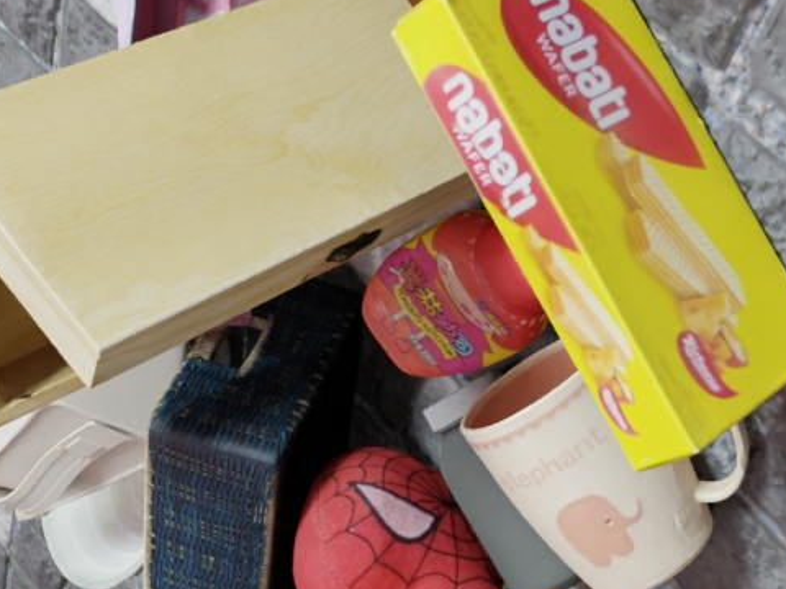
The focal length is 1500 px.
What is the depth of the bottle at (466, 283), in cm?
70.9
